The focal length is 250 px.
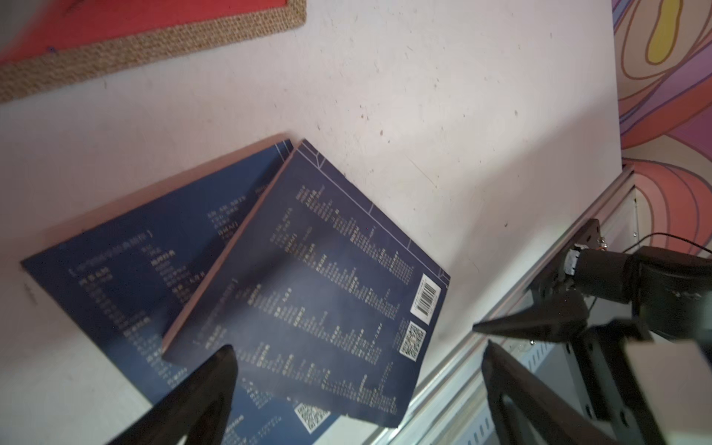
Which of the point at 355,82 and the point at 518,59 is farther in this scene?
the point at 518,59

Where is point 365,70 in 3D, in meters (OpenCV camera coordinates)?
(0.007, -0.106, 0.191)

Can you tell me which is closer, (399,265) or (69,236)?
(69,236)

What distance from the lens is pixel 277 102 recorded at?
16.1 cm

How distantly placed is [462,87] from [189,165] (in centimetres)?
24.1

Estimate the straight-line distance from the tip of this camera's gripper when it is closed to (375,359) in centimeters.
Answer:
11.6

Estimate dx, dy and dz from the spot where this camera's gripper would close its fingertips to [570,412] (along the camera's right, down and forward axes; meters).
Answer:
(0.054, -0.005, -0.033)

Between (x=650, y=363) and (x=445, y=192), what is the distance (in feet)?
0.57

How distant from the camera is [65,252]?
4.43 inches

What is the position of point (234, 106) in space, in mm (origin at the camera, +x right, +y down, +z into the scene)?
(-73, -63, 149)

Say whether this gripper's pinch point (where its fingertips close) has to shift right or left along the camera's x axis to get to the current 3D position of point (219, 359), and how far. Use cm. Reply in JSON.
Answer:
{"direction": "left", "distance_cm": 4.7}

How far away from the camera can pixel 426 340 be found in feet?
0.74

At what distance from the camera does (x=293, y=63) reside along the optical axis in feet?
0.54

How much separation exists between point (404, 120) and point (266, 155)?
4.70 inches

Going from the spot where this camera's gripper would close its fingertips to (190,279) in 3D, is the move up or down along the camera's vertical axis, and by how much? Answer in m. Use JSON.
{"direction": "up", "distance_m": 0.019}

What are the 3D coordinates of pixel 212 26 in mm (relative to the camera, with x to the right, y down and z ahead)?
(-79, -98, 136)

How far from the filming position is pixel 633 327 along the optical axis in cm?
17.5

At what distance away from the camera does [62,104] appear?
0.12 m

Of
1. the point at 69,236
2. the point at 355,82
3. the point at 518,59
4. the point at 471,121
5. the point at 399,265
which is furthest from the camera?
the point at 518,59

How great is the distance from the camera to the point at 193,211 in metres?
0.14

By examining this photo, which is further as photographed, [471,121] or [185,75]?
[471,121]

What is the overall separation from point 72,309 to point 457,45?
0.32 metres

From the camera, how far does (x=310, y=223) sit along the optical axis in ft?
0.53

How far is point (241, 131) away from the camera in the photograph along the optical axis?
0.499ft

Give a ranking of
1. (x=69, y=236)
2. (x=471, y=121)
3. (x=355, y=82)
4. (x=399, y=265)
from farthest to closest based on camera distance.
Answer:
(x=471, y=121) → (x=399, y=265) → (x=355, y=82) → (x=69, y=236)

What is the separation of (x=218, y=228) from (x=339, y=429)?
0.18 metres

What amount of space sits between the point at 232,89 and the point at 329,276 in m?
0.12
